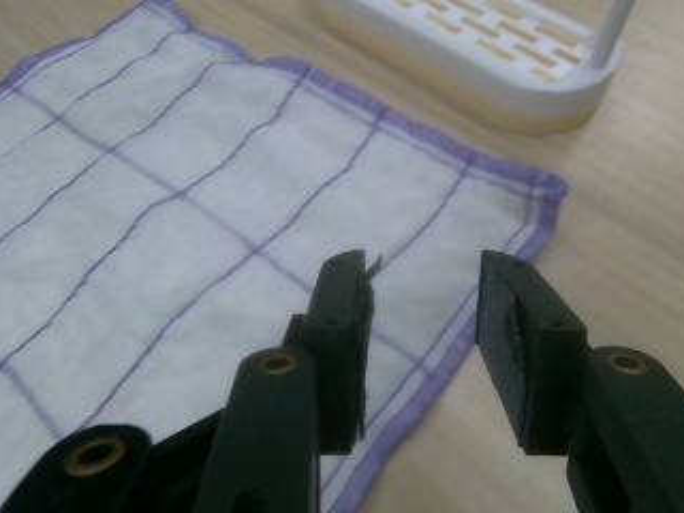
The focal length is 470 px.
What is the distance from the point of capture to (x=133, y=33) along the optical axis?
0.264 meters

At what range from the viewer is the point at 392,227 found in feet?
0.615

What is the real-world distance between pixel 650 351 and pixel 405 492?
9.7cm

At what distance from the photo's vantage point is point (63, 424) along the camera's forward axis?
165 mm

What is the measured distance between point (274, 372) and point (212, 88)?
0.667 ft

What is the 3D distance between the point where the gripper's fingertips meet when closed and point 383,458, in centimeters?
6.9

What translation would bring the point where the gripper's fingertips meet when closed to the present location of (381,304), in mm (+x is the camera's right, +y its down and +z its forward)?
(-3, 11, 61)

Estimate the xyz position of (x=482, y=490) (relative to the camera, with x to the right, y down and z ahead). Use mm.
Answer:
(43, 72, 140)

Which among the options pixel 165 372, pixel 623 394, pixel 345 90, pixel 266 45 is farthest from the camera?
pixel 266 45

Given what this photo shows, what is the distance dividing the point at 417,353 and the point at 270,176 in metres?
0.101

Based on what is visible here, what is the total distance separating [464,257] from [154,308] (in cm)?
12.0

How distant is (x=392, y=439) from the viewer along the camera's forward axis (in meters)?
0.150

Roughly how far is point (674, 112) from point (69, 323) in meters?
0.271

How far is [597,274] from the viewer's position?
0.168m

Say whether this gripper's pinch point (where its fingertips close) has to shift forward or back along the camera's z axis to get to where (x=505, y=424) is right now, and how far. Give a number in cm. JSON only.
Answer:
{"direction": "forward", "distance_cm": 3.6}

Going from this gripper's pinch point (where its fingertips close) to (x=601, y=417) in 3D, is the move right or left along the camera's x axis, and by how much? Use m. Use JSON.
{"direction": "right", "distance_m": 0.017}

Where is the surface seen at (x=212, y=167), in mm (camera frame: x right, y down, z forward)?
(-57, -40, 212)

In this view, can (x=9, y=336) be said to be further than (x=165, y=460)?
Yes

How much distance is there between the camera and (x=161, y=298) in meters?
0.184

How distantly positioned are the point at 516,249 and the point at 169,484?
15.0cm

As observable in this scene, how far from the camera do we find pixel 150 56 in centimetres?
25.3

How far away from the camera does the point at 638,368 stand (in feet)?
0.210

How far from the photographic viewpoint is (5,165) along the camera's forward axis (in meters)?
0.226

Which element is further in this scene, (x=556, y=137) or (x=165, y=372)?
(x=556, y=137)

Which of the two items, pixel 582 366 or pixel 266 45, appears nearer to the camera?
pixel 582 366

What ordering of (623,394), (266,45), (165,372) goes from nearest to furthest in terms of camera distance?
(623,394)
(165,372)
(266,45)

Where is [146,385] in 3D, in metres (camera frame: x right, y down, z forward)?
(-0.068, 0.045, 0.168)
